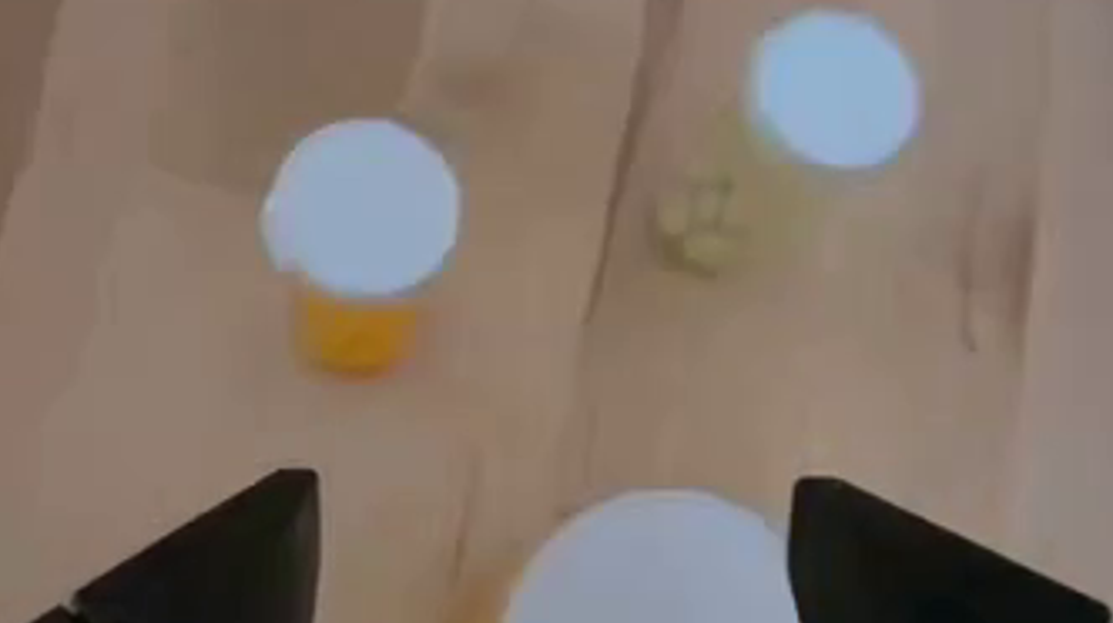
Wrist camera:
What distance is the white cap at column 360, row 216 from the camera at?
around 16.4 cm

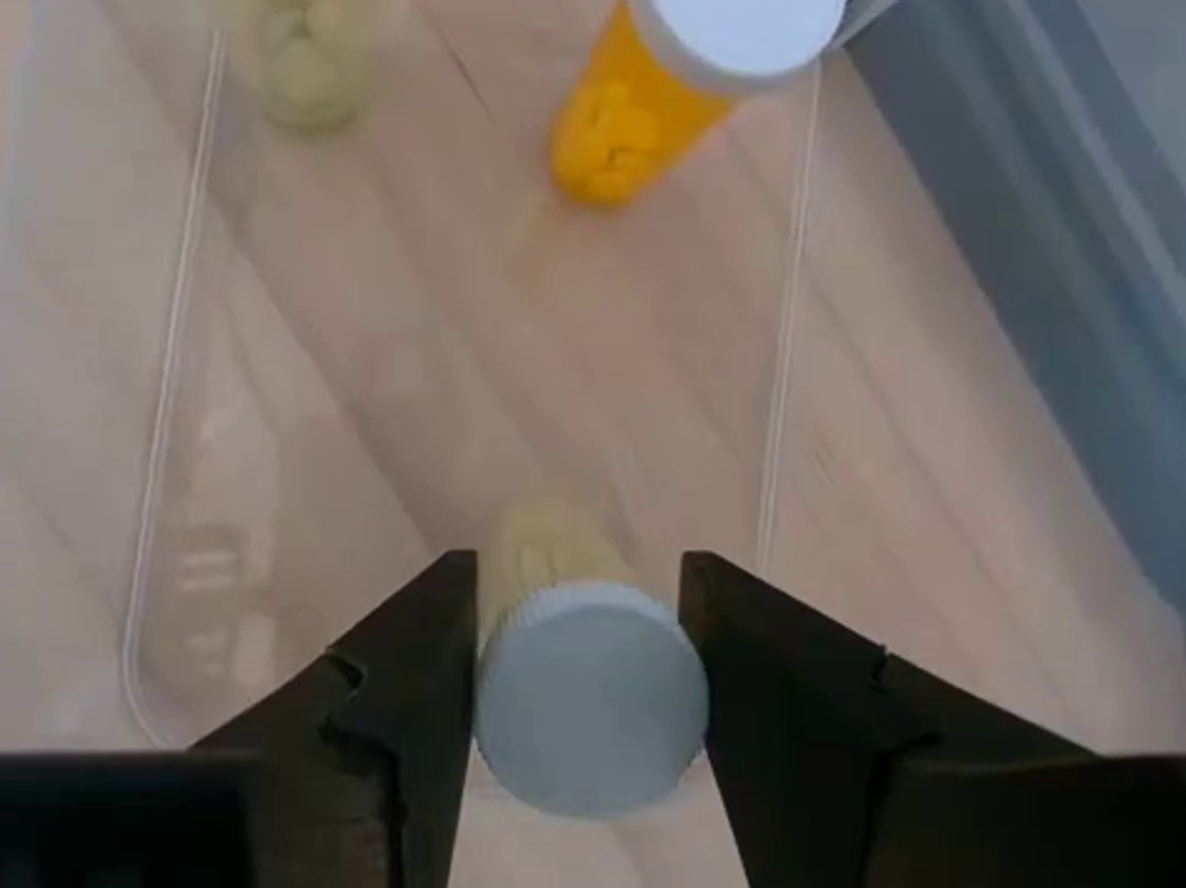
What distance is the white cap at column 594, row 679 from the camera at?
around 8.7 cm

